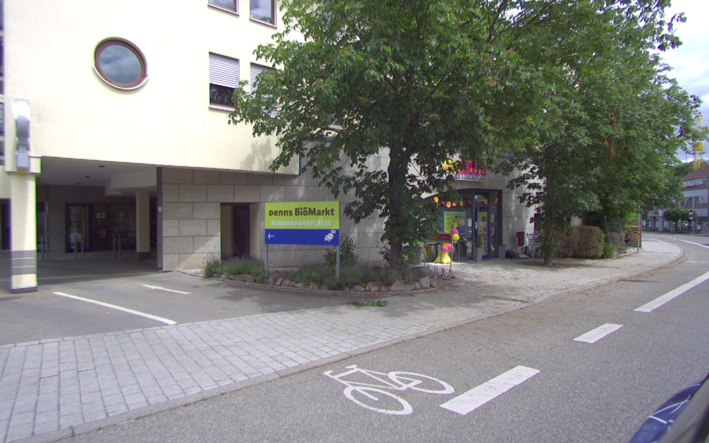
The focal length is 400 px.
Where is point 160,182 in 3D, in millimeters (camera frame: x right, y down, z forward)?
(-5782, -1127, 11759)

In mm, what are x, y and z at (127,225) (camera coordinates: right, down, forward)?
(-12887, 230, 22259)

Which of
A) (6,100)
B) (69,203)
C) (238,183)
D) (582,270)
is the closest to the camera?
(6,100)

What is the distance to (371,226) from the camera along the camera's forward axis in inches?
553

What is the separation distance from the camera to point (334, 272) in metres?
9.48

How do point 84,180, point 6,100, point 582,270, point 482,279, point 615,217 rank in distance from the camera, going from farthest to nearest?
1. point 615,217
2. point 84,180
3. point 582,270
4. point 482,279
5. point 6,100

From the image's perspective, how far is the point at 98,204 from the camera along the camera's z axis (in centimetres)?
2136

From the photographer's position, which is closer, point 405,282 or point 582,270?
point 405,282

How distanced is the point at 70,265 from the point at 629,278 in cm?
1797

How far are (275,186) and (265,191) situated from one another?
352mm

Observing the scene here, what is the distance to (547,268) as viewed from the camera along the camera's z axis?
558 inches

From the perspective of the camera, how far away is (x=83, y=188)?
18708mm

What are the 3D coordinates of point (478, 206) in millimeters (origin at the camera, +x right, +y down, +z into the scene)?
(5155, -602, 16913)

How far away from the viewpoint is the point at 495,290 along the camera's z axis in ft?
31.4

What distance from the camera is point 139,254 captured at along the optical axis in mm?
15242

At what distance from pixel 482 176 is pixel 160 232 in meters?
12.1

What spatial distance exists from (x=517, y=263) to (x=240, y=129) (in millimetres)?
10975

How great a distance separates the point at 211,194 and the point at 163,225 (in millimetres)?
1625

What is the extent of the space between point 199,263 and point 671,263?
18.1 m

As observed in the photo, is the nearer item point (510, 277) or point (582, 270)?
point (510, 277)

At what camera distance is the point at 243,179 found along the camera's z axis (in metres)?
12.4

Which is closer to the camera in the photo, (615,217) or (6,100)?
(6,100)

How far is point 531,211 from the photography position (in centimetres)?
1914
